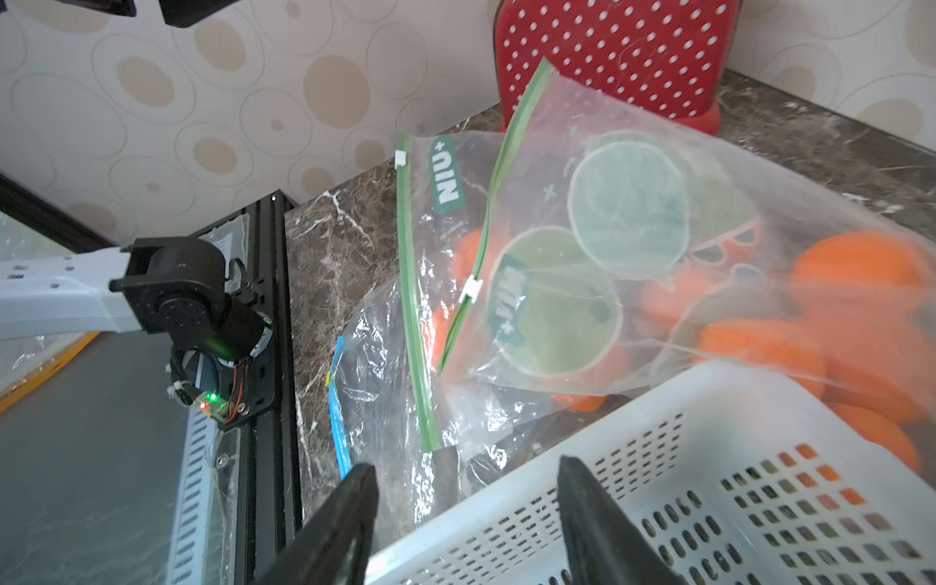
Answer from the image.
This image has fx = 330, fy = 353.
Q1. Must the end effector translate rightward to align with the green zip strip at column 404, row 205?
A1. No

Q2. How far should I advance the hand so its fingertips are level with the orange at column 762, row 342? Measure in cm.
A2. Close to 12.6cm.

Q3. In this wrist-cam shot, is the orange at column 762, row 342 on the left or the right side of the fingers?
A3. Going by the photo, right.

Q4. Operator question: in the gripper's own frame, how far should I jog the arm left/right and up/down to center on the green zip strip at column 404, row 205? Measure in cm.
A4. You'd move 5.6cm to the left and 2.2cm up.

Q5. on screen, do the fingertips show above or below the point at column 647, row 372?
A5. In the frame, the fingertips are below the point at column 647, row 372.

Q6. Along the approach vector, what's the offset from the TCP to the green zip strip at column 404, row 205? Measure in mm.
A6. That'd be 223mm.

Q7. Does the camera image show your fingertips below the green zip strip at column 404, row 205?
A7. Yes.

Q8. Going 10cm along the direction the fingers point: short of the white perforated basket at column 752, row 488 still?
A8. No

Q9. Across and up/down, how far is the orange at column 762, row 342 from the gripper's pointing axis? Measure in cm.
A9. Shift 20.3cm to the right and 4.3cm down.

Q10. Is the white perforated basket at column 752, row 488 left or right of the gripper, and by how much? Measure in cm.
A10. Around 17.7cm to the right.

